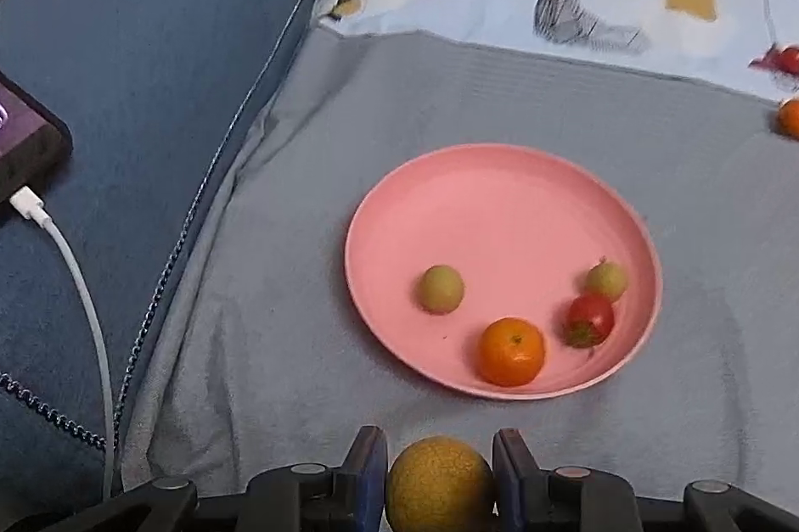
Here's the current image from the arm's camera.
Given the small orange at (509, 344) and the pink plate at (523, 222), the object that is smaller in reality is the small orange.
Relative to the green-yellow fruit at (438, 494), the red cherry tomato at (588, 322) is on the right in the image.
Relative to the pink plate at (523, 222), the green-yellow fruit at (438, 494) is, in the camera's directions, 2.2 inches to the left, 3.5 inches down and 12.1 inches back.
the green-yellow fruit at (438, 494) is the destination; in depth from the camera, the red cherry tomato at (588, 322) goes closer
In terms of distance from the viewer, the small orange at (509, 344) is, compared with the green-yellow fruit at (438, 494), farther.
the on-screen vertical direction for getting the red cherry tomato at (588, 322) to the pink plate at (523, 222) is up
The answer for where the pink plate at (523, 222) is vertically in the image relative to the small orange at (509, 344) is up.
